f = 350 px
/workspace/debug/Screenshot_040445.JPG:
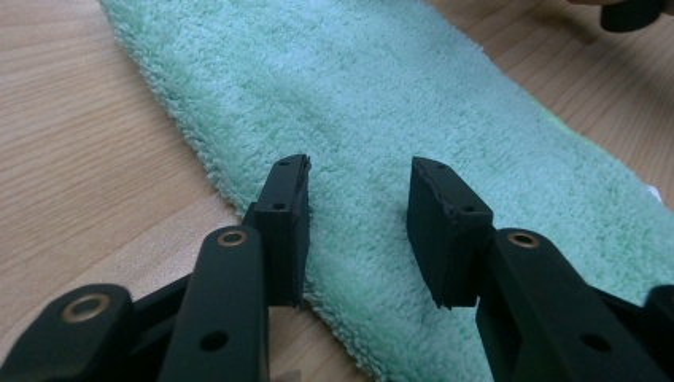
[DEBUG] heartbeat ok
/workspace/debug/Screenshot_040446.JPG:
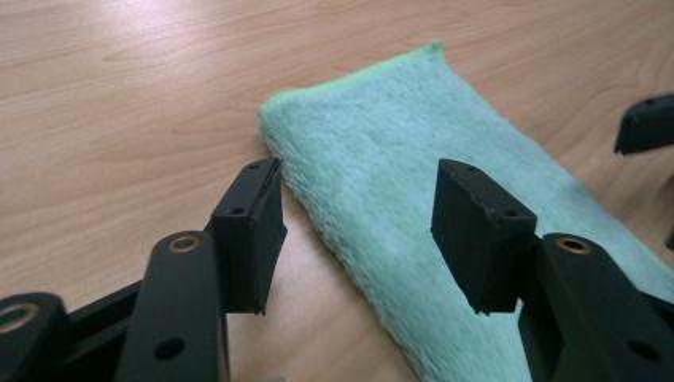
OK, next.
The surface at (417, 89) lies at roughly 18.4 cm from the camera.
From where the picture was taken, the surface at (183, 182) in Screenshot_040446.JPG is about 14.0 cm away.
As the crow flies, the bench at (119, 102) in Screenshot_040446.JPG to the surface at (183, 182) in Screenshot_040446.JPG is 5.2 cm.
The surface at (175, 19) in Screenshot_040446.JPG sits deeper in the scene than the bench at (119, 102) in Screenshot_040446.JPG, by 3.4 cm.
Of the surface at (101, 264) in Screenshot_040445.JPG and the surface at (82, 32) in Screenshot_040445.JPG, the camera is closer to the surface at (101, 264) in Screenshot_040445.JPG.
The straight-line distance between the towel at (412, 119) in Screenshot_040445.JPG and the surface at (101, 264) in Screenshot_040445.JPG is 11.0 cm.
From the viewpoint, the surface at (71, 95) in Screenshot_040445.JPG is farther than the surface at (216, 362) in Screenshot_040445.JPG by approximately 7.2 cm.
